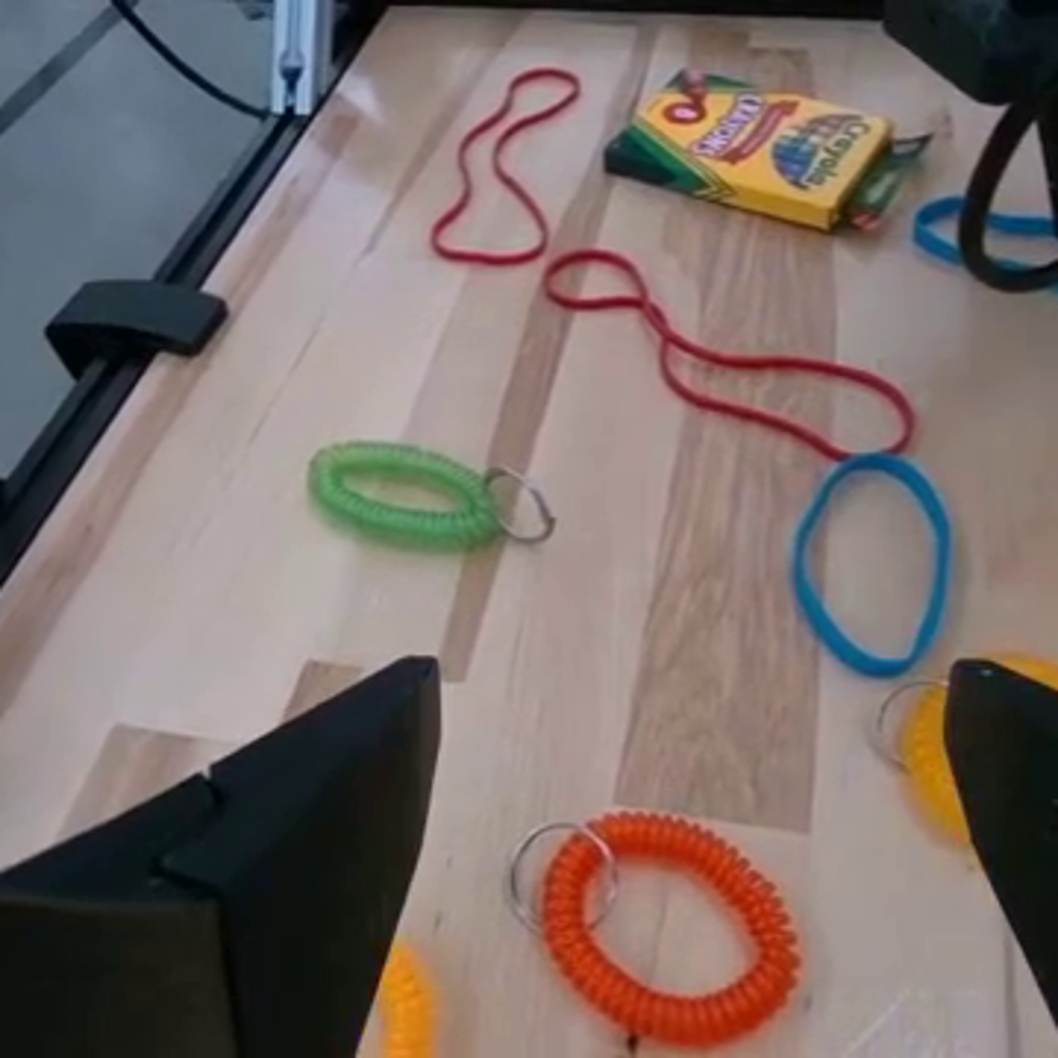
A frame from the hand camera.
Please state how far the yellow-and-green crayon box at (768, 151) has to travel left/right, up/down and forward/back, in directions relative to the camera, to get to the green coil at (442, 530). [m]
Left by 0.110 m, down by 0.147 m, back by 0.095 m

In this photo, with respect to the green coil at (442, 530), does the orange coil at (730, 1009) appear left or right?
Right

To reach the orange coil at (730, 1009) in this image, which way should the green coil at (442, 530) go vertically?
Down

